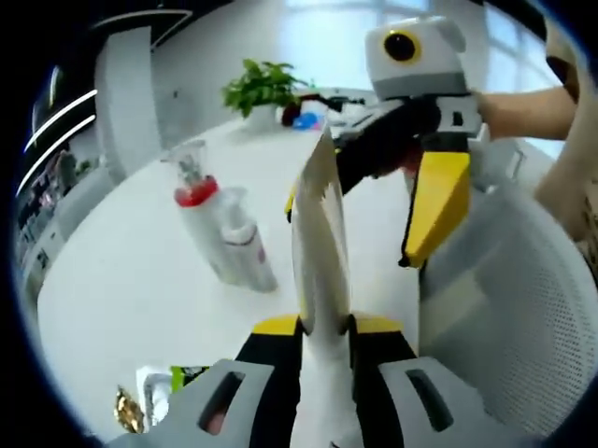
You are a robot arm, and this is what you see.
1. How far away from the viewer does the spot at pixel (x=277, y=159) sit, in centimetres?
The depth is 52.5 cm.
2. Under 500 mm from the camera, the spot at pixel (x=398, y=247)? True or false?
True.
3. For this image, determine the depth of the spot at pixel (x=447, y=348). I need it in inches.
It's about 5.7 in away.
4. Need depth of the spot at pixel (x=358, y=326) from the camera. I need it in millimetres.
Its depth is about 92 mm.
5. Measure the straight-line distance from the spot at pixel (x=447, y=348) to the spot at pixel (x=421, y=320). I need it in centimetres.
Approximately 4.7 cm.
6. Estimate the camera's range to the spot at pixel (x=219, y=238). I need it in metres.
0.178 m, roughly.
